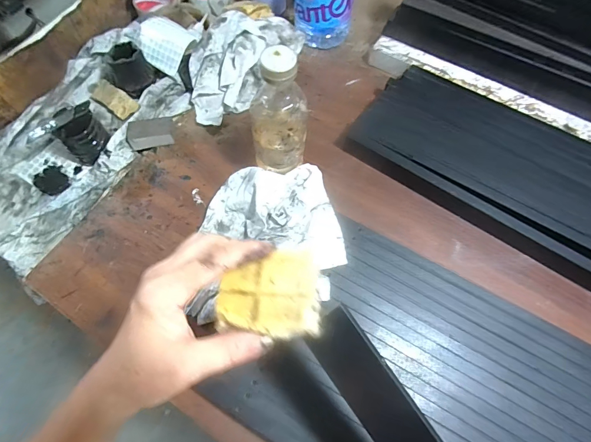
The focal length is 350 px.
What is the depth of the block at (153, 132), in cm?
55.5
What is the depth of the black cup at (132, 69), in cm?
58.0
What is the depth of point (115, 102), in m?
0.581
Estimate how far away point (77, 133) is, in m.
0.496
